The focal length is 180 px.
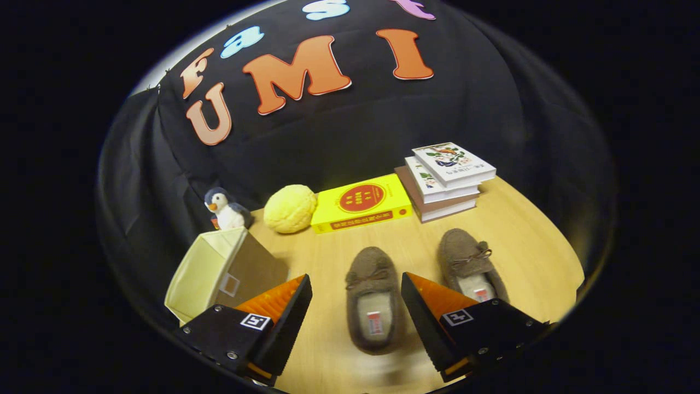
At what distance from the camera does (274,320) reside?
0.070 m

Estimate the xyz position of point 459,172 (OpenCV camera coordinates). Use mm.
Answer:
(247, -86, 368)

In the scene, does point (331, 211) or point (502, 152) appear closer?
point (331, 211)

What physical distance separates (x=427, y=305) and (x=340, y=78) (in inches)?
26.63

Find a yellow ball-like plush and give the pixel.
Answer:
(290, 208)

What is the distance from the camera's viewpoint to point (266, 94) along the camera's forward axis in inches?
18.62

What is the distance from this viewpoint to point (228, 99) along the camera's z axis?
46.4cm

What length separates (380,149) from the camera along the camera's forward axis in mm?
631

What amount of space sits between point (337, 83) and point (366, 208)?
48.6 centimetres

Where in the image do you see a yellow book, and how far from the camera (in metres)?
(361, 203), 0.470 metres

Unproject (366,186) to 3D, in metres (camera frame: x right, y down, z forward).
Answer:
(0.033, -0.063, 0.544)

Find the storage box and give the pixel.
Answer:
(219, 271)

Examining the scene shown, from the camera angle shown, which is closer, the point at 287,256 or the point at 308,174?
the point at 287,256

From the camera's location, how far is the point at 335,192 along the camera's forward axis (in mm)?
556

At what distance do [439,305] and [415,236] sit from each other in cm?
30.4

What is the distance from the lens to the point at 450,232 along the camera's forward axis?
0.948 feet

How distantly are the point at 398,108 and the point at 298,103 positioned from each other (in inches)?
13.97

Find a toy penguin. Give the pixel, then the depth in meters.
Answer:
[223,208], 0.502 meters

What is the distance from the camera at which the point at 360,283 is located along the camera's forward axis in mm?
244

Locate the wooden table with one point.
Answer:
[525, 241]

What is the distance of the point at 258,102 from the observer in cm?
49.2
